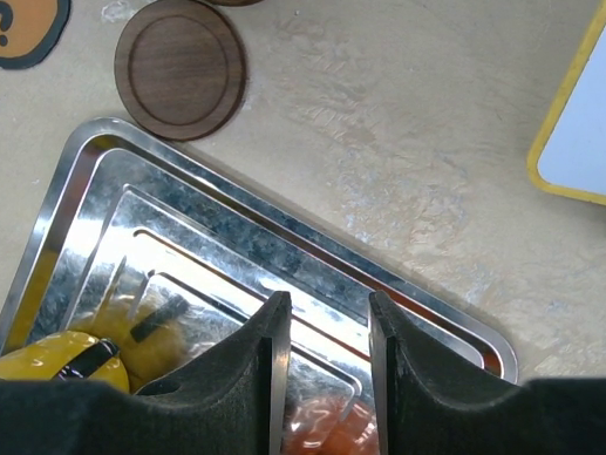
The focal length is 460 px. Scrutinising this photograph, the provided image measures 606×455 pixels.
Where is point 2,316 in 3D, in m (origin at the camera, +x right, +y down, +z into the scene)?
(-0.229, 0.068, 0.360)

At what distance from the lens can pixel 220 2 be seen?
0.304 m

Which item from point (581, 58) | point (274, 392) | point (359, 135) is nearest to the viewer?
point (274, 392)

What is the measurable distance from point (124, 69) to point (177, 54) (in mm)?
38

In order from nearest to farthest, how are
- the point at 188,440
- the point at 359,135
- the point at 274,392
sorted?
1. the point at 188,440
2. the point at 274,392
3. the point at 359,135

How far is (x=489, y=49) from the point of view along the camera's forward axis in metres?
0.281

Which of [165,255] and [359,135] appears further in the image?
[165,255]

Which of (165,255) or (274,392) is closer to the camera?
(274,392)

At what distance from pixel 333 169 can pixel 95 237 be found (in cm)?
18.3

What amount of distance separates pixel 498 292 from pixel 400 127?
0.128m

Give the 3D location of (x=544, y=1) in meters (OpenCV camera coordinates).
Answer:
(0.145, -0.136, 0.272)

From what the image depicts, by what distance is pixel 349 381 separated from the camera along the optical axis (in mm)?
328

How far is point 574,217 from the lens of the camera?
0.932 ft

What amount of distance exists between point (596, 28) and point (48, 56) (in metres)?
0.337

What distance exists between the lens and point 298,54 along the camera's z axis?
0.995ft

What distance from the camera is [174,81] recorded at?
12.40 inches

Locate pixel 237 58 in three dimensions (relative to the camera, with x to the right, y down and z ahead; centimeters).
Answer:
(-4.2, -10.9, 30.5)

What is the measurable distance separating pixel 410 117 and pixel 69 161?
0.772 ft

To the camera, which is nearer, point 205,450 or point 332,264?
point 205,450

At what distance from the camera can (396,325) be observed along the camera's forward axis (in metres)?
0.107

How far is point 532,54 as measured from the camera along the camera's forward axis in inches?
10.90

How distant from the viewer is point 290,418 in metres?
0.339

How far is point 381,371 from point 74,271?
1.037 ft
